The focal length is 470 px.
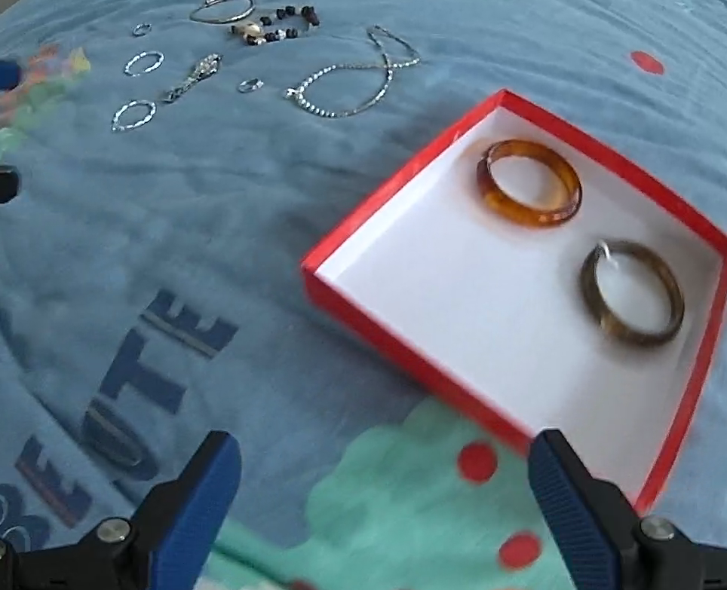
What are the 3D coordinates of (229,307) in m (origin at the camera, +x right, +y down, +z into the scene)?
(-0.075, 0.006, 0.253)

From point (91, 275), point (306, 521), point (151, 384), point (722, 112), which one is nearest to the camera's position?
point (306, 521)

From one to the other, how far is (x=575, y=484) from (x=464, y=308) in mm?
179

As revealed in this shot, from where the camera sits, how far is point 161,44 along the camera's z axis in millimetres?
387

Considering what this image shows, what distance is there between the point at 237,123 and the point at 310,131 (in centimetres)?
6.0

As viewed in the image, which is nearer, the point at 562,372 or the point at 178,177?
the point at 562,372

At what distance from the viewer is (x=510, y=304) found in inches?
10.11

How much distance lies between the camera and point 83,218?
28.6cm

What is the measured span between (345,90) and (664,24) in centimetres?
51.7

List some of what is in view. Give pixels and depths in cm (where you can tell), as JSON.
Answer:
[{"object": "silver chain necklace", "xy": [346, 111]}, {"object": "amber bangle", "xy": [531, 219]}, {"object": "dark bangle", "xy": [633, 340]}, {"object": "beaded bracelet", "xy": [278, 23]}, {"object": "thin silver bangle", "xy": [210, 17]}, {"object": "red box", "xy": [406, 178], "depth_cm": 26.4}]

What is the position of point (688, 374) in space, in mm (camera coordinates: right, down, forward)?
(182, 43, 211)

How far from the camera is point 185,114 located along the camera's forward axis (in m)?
0.332

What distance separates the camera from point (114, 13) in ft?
1.411

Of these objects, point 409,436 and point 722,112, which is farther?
point 722,112

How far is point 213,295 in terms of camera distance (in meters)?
0.257

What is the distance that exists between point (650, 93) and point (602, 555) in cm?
46.1

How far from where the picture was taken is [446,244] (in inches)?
10.86

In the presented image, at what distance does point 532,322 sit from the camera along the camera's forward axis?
0.823 ft
